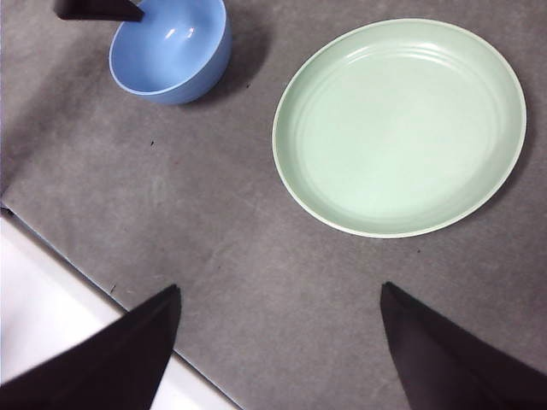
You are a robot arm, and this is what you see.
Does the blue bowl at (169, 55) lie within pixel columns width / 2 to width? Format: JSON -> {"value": "no"}
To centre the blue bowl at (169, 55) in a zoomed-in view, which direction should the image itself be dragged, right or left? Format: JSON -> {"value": "right"}
